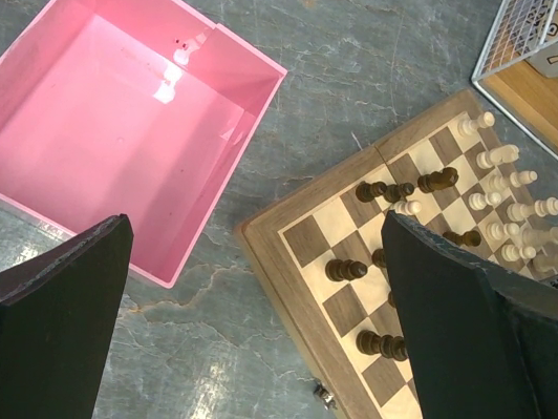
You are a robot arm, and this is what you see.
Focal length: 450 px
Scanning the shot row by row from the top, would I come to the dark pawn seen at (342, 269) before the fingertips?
no
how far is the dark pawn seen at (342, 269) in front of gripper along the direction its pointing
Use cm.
7.3
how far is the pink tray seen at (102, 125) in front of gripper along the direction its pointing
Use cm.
15.7
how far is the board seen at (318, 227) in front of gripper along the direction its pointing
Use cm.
11.1
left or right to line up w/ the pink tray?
left
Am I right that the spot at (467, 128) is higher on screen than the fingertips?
yes
